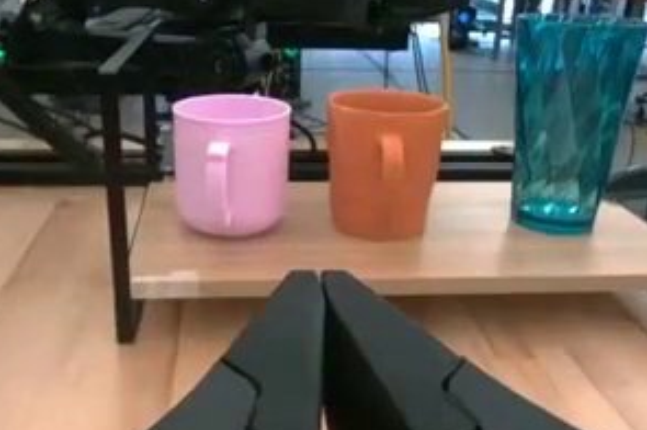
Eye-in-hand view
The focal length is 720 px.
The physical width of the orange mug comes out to 0.077 meters.
